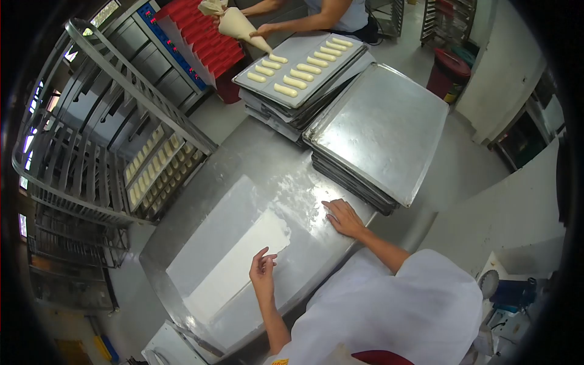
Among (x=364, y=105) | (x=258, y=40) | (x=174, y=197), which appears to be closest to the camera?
(x=364, y=105)

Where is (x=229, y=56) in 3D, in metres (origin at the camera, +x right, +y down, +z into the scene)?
(-0.527, -1.126, 1.369)

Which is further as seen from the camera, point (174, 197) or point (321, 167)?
point (174, 197)

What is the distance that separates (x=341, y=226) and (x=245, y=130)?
1.886 feet

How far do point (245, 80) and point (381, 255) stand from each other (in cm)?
71.5

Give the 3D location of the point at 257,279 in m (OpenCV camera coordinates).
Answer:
(-0.072, 0.245, 0.408)

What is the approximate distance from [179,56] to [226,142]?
1545 millimetres

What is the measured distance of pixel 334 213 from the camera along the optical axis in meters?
0.549

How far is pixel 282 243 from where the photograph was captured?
0.590m

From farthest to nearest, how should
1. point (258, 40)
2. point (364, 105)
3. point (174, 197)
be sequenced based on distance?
point (174, 197) > point (258, 40) > point (364, 105)

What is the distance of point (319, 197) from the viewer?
0.630m

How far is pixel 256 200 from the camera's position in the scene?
2.224ft

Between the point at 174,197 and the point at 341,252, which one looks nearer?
the point at 341,252

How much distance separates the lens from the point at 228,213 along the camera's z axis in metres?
0.679

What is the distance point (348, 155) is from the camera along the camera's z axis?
479mm

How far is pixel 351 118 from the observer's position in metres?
0.515

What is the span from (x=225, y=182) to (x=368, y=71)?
0.718 metres

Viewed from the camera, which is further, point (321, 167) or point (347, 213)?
point (321, 167)

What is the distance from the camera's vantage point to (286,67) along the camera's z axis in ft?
1.940

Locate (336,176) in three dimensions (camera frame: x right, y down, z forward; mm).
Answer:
(162, -10, 597)

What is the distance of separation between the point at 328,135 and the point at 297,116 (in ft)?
0.387

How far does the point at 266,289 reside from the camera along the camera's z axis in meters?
0.388

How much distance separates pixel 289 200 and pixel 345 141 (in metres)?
0.280
